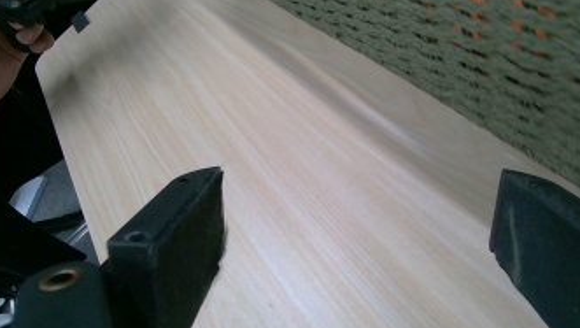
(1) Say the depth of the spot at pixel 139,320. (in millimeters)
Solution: The camera is 69 millimeters from the spot at pixel 139,320.
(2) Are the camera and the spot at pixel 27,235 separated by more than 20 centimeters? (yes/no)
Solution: Yes.
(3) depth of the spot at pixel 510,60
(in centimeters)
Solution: Roughly 14.0 centimeters from the viewpoint.
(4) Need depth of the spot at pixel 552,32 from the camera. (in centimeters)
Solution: The depth is 11.3 centimeters.
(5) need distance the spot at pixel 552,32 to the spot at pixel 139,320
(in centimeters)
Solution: Roughly 13.7 centimeters.
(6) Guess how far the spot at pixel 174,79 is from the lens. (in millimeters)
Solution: It's 369 millimeters away.
